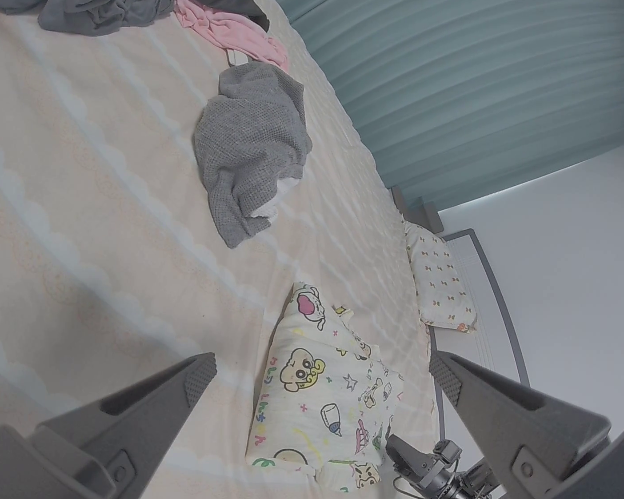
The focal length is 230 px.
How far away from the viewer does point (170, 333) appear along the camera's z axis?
15.2 centimetres

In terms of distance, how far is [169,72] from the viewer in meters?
0.204

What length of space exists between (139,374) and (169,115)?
238 mm

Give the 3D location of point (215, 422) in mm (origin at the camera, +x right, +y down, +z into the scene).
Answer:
(-78, 139, 152)

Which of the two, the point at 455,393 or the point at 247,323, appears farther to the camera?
the point at 247,323

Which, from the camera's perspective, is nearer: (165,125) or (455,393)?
(455,393)

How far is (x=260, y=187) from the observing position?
0.213 m

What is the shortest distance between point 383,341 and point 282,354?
36.7 cm

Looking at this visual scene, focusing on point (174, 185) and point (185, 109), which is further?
point (185, 109)

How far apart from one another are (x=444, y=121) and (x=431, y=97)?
0.614 feet

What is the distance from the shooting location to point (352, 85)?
117.7 centimetres

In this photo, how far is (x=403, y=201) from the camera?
5.629 feet

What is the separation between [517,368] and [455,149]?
139.7 cm

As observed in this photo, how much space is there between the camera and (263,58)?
333mm

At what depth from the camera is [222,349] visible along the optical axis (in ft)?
0.607

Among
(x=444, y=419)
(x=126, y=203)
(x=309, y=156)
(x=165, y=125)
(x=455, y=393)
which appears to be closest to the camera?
(x=455, y=393)

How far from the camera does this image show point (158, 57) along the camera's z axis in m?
0.190

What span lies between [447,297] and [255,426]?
116.1 centimetres

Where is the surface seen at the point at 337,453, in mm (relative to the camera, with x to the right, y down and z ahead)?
(23, 202, 181)

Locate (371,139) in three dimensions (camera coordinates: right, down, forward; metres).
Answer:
(0.400, -0.742, 1.433)

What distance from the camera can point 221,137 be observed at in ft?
0.638

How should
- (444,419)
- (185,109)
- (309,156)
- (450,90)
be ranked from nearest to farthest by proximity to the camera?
(185,109) < (309,156) < (444,419) < (450,90)

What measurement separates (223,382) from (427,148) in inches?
67.43
